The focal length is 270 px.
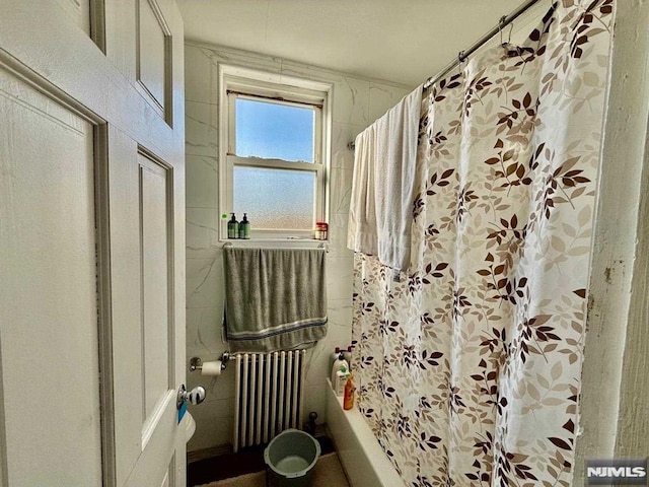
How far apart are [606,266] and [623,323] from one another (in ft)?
0.19

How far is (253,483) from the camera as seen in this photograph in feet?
4.88

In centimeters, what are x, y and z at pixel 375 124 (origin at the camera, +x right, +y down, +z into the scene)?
(25, -59, 135)

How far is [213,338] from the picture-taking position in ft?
5.24

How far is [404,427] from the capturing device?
118cm

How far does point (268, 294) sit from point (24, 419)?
53.2 inches

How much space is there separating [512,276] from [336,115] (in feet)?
4.60

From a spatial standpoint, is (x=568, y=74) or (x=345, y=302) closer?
(x=568, y=74)

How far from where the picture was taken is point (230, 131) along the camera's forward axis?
167 centimetres

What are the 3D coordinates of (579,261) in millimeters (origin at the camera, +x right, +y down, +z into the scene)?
(526, 37, 559)

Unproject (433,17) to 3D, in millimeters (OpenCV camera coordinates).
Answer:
(495, -1026, 1232)

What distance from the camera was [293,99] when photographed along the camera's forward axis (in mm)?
1771

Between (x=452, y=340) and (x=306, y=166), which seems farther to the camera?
(x=306, y=166)

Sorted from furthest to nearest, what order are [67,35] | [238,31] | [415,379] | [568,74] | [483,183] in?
[238,31], [415,379], [483,183], [568,74], [67,35]

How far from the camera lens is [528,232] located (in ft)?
2.19

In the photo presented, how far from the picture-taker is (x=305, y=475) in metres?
1.37

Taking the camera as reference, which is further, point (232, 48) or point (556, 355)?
point (232, 48)

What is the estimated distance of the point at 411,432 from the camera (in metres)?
1.12

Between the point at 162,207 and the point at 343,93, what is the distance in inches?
56.6

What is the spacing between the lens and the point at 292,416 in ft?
5.61

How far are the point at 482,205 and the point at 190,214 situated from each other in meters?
1.40

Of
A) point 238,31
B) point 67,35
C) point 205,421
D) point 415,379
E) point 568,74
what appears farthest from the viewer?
point 205,421

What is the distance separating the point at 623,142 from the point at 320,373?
1875mm
